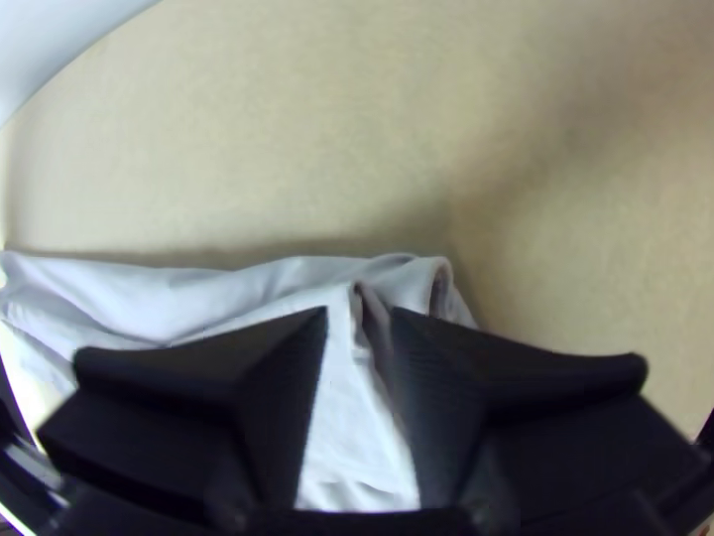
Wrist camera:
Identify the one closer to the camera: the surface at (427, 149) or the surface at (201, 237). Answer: surface at (427, 149)
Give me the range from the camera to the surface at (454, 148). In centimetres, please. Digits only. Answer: 14.7
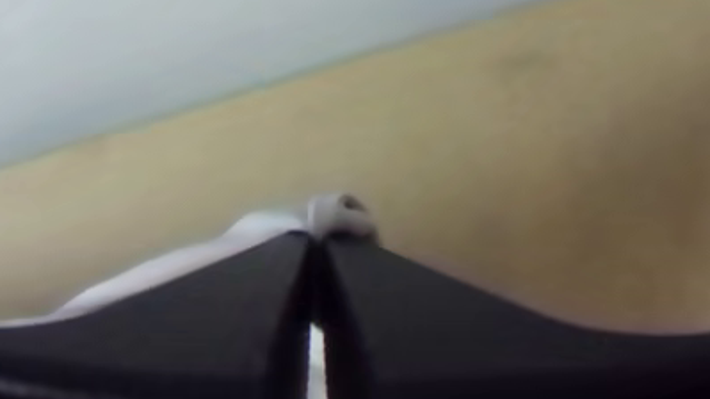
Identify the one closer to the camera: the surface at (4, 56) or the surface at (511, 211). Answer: surface at (511, 211)
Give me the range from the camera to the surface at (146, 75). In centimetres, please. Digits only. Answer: 39.4
